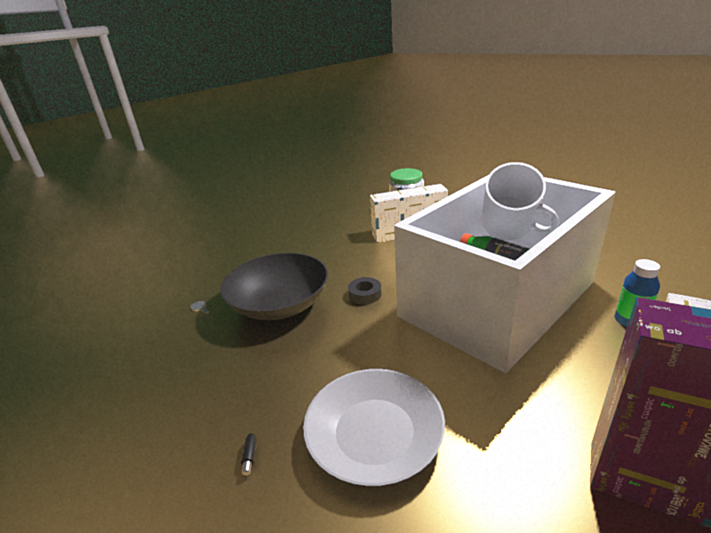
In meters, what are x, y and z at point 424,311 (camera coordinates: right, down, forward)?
(0.107, 0.070, 0.679)

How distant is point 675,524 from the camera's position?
1.386ft

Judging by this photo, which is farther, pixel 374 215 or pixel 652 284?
pixel 374 215

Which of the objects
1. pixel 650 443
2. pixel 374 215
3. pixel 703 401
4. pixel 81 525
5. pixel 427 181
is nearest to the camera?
pixel 703 401

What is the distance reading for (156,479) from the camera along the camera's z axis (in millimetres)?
508

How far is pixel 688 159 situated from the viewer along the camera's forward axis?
125.5cm

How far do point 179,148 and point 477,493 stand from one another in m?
1.758

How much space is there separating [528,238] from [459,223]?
162mm

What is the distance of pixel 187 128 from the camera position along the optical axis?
7.021 feet

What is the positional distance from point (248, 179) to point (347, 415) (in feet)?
3.345

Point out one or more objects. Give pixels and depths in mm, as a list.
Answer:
- bottle (637, 287): 634 mm
- bowl (275, 285): 835 mm
- plug (248, 453): 511 mm

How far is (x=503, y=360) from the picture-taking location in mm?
599

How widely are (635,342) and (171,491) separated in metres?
0.499

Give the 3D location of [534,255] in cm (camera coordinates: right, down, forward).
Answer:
(22.3, -1.4, 54.4)

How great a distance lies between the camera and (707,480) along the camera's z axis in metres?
0.392

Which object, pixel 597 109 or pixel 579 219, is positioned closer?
pixel 579 219

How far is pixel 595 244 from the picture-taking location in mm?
706

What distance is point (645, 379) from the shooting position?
0.370 meters
